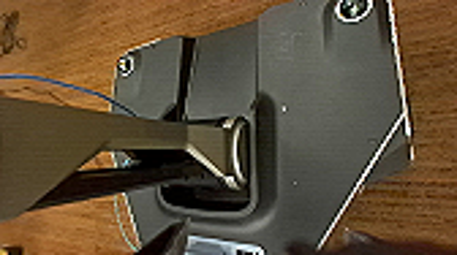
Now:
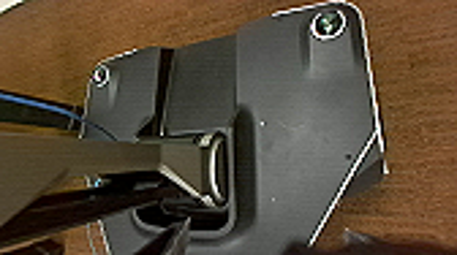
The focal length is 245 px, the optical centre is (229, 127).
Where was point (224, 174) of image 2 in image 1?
[246, 158]
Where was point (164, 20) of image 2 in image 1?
[185, 10]
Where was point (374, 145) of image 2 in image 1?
[400, 128]
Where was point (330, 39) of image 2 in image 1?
[355, 22]
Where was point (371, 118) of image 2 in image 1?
[398, 99]
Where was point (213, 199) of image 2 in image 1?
[235, 179]
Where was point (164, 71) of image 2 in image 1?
[187, 60]
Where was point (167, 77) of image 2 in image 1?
[189, 65]
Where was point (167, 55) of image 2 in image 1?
[189, 44]
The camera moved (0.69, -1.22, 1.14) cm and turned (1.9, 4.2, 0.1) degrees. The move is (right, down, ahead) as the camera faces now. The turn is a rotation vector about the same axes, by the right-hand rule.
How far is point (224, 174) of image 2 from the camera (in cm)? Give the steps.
In image 1: (246, 158)
Lens distortion: small
Without the rotation = (246, 158) rotated by (-1.9, -4.2, -0.1) degrees = (228, 166)
Disparity in y = 166 - 174 = -8 px, too small to triangulate
Depth by eye ≈ 39.5 cm
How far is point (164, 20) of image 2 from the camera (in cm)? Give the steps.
In image 1: (185, 10)
Lens distortion: small
Without the rotation = (185, 10) rotated by (-1.9, -4.2, -0.1) degrees = (167, 18)
Disparity in x = 167 - 164 = 3 px, too small to triangulate
Depth by eye ≈ 88.3 cm
